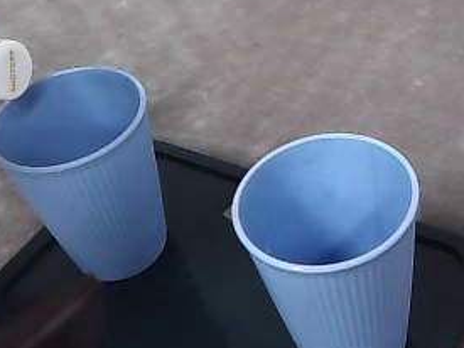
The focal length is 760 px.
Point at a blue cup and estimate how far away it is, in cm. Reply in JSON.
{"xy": [73, 142], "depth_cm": 44.2}
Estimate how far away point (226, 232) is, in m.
0.464
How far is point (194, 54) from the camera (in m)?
0.617
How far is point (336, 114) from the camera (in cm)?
54.1
